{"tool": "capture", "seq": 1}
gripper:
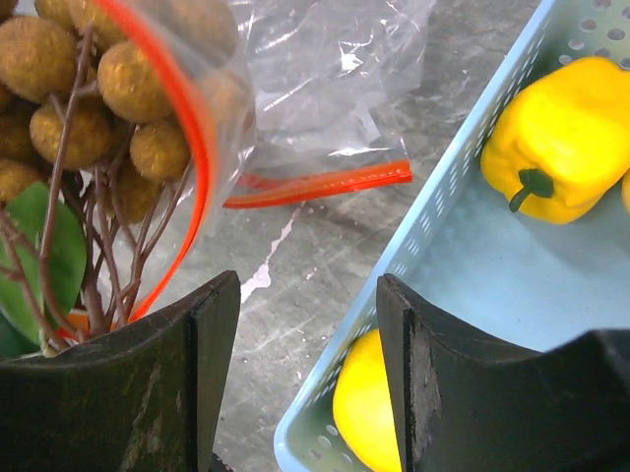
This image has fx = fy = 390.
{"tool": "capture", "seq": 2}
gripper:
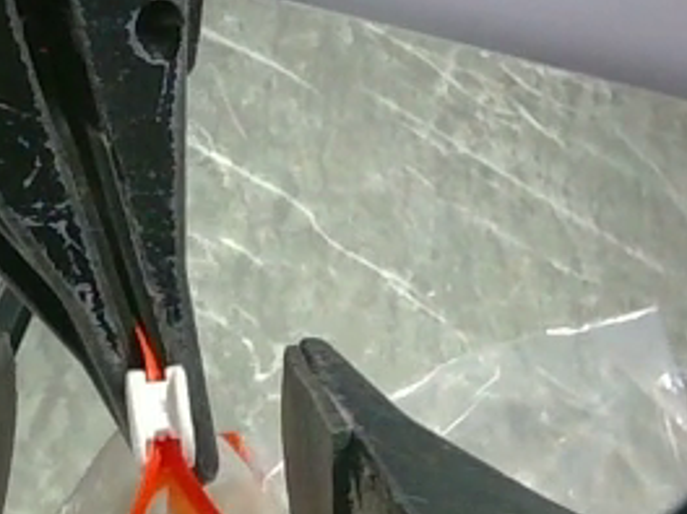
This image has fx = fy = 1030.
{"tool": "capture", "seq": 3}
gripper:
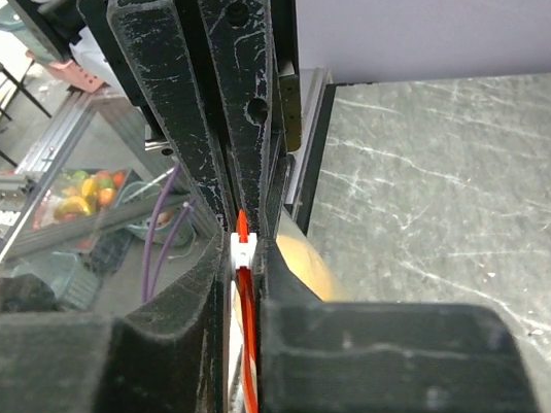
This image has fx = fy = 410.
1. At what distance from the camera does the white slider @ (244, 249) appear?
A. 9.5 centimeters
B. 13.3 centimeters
B. 13.3 centimeters
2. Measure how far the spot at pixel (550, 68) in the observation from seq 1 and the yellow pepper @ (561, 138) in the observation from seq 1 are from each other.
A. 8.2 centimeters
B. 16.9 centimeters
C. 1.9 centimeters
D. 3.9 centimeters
A. 8.2 centimeters
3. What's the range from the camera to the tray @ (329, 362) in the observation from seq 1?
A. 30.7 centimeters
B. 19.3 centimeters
B. 19.3 centimeters
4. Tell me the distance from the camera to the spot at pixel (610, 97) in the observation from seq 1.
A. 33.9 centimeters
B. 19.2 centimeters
B. 19.2 centimeters
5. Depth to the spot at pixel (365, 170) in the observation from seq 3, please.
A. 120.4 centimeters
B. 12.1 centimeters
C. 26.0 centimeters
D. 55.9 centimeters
D. 55.9 centimeters
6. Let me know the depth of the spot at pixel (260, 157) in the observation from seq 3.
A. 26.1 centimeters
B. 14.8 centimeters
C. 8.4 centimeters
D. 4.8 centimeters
B. 14.8 centimeters
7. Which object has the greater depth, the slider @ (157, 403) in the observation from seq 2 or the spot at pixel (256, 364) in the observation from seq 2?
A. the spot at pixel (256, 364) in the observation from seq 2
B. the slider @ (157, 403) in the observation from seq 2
A. the spot at pixel (256, 364) in the observation from seq 2
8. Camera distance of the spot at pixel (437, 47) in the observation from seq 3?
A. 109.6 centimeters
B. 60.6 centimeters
B. 60.6 centimeters
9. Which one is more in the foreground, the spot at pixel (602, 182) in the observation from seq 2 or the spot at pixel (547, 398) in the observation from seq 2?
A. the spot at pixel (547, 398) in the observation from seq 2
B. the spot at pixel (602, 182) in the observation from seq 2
A. the spot at pixel (547, 398) in the observation from seq 2
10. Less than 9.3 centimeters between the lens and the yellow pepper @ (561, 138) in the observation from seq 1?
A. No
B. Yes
A. No
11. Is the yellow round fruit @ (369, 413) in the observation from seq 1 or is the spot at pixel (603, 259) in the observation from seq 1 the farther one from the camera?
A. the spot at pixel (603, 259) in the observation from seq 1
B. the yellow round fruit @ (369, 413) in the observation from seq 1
A. the spot at pixel (603, 259) in the observation from seq 1
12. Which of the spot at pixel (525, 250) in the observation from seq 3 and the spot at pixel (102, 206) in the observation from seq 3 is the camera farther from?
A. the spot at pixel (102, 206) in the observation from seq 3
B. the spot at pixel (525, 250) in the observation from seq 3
A. the spot at pixel (102, 206) in the observation from seq 3
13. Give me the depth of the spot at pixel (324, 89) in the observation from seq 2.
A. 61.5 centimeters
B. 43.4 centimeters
A. 61.5 centimeters
